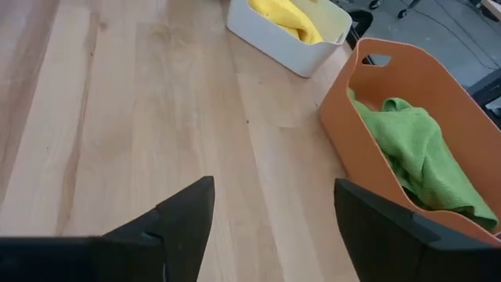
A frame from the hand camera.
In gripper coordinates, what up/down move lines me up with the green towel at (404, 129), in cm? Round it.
4 cm down
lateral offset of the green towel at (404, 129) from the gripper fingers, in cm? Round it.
17 cm to the right
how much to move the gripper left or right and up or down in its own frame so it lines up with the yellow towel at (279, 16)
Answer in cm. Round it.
3 cm to the right and 10 cm up
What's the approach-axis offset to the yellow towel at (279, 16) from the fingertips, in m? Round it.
0.34 m
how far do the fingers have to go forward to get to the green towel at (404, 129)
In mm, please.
195 mm
